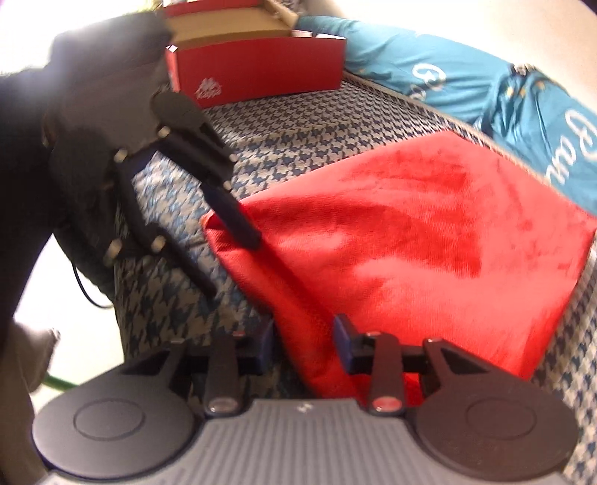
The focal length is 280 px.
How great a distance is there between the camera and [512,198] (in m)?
0.225

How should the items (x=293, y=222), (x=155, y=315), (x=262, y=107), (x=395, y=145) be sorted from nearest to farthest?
(x=155, y=315)
(x=293, y=222)
(x=395, y=145)
(x=262, y=107)

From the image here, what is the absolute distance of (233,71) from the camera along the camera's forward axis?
0.375m

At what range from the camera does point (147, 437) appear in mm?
39

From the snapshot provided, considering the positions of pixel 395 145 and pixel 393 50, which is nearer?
pixel 395 145

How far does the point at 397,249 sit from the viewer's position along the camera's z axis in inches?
8.17

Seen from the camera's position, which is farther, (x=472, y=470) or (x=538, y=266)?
(x=538, y=266)

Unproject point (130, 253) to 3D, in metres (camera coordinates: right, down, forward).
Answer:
(-0.101, -0.004, 0.138)

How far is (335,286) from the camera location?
0.187 metres

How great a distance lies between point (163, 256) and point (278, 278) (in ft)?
0.259

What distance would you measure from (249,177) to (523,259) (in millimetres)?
276

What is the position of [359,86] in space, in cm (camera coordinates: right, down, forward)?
(12.5, -39.7, 53.6)

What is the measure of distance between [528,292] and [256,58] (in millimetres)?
495

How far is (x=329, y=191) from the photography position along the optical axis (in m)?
0.226

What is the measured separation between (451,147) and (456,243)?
14.2cm

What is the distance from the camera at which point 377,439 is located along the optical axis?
4.4cm

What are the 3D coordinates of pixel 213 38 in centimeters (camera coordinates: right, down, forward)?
(-21.1, -50.9, 45.9)

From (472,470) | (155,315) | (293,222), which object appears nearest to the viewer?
(472,470)

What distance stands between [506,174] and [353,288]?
231mm

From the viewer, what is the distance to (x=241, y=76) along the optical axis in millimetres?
389

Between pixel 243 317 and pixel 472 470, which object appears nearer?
pixel 472 470

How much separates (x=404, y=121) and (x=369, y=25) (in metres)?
0.357

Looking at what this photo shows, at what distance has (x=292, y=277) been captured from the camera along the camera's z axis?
0.631 feet
